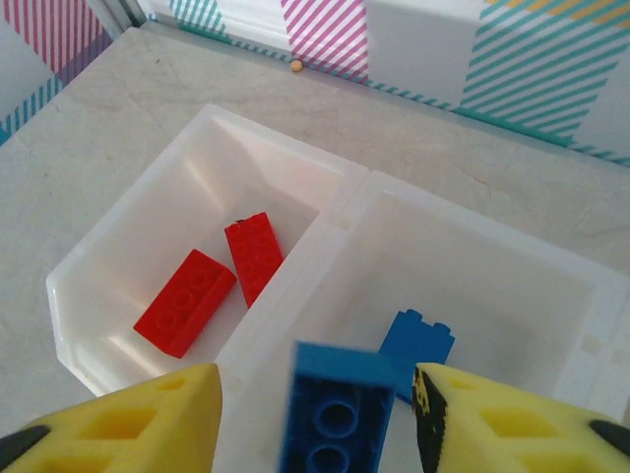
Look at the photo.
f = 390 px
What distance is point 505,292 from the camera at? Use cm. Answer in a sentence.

Point 505,292 has a depth from the camera of 20.0 cm.

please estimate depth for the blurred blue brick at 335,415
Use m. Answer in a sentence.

The distance from the camera to the blurred blue brick at 335,415 is 0.089 m.

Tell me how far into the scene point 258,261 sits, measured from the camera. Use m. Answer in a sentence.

The distance from the camera to point 258,261 is 0.255 m.

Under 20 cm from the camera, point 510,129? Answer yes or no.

No

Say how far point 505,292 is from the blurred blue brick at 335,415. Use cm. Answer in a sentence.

The distance from point 505,292 to the blurred blue brick at 335,415 is 14.7 cm.

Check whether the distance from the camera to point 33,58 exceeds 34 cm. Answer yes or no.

Yes

